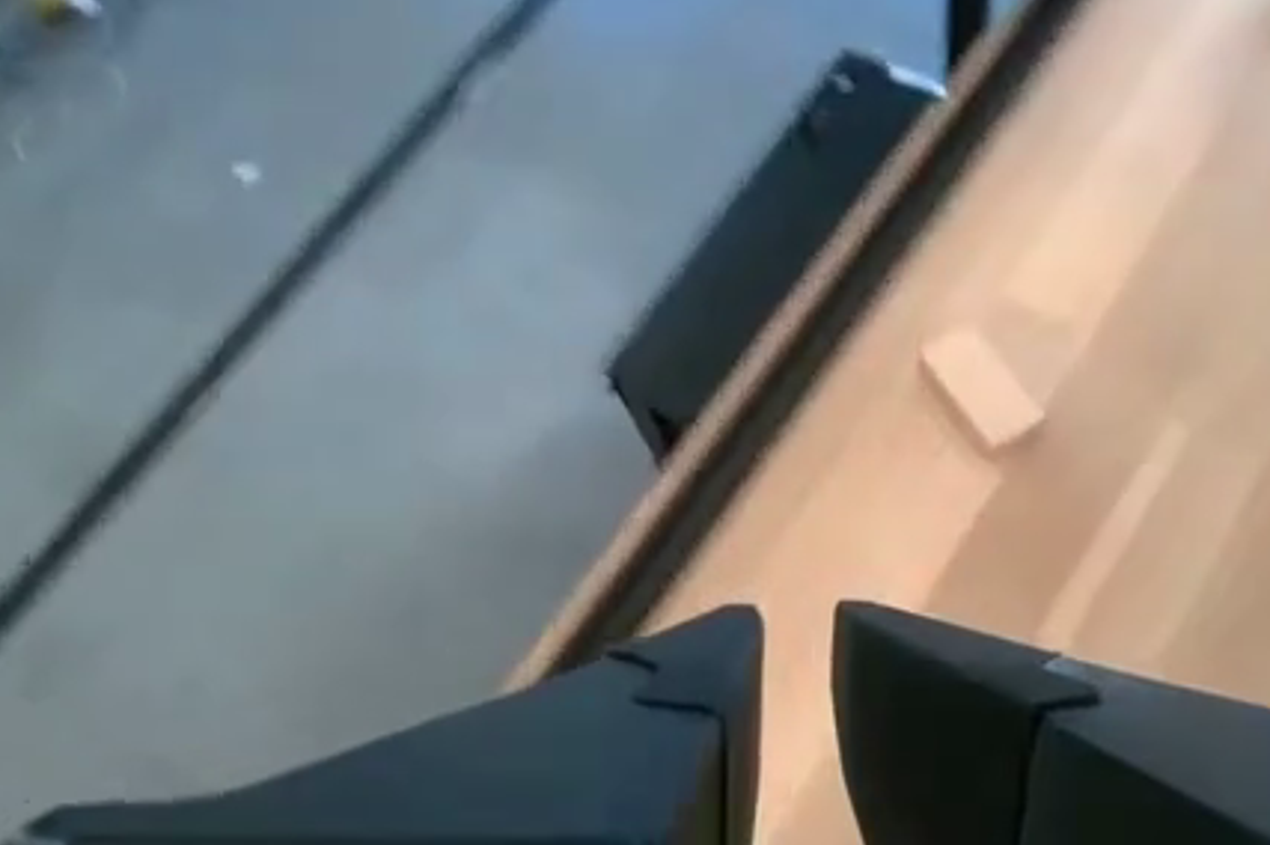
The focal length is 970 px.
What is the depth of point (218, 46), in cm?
206.4
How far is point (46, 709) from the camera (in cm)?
143.6
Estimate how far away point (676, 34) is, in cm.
178.8
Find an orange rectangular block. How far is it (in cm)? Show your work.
Position in the image: (977, 382)
Endpoints: (942, 337), (1017, 437)
Size in pixels = √((1017 − 942)² + (437 − 337)²) = 125 px
Physical size ≈ 6.1 cm
Depth = focal length × physical size / size in pixels = 970 × 6.1 / 125 = 47.3 cm
